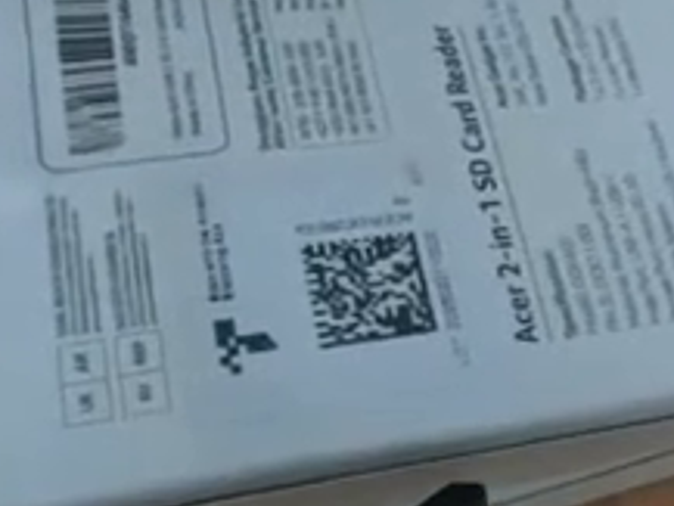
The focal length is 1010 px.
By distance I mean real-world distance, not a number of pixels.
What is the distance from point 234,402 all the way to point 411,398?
0.018 metres

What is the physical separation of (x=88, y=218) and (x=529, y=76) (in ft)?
0.183

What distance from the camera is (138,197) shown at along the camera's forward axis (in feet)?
0.392

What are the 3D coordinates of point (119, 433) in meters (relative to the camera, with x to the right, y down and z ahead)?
(-0.021, 0.018, 0.106)

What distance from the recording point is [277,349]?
11.0 centimetres

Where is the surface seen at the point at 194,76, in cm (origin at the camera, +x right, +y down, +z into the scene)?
(-1.6, -2.0, 12.8)

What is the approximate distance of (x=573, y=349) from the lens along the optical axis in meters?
0.111

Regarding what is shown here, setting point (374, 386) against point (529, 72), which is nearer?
point (374, 386)

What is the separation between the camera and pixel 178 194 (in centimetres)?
12.0

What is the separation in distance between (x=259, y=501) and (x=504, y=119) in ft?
0.182

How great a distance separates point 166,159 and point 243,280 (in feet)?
0.057

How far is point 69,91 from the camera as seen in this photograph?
127 mm

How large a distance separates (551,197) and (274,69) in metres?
0.037

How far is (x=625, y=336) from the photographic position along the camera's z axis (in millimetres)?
112

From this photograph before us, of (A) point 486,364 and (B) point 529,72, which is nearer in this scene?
(A) point 486,364

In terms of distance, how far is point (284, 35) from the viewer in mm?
132

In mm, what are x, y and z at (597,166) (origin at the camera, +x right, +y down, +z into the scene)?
(33, -11, 124)

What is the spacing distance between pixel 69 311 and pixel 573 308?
54 mm

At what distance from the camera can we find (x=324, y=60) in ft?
0.428

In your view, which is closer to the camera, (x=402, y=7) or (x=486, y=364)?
(x=486, y=364)

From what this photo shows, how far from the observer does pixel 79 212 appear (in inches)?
4.68
